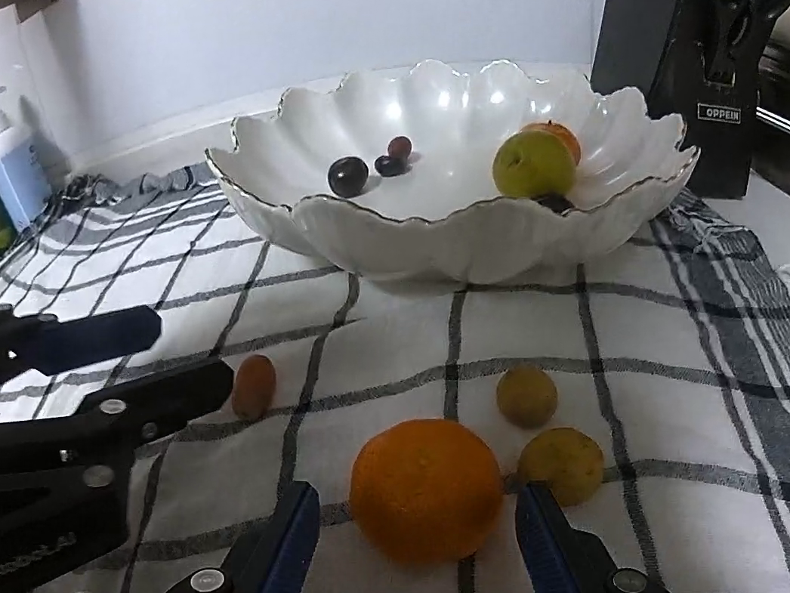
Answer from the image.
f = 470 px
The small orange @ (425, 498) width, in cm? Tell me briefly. Around 4 cm, I'd say.
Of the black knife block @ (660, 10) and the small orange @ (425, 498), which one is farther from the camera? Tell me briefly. The black knife block is further away.
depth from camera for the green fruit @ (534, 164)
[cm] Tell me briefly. Its depth is about 23 cm.
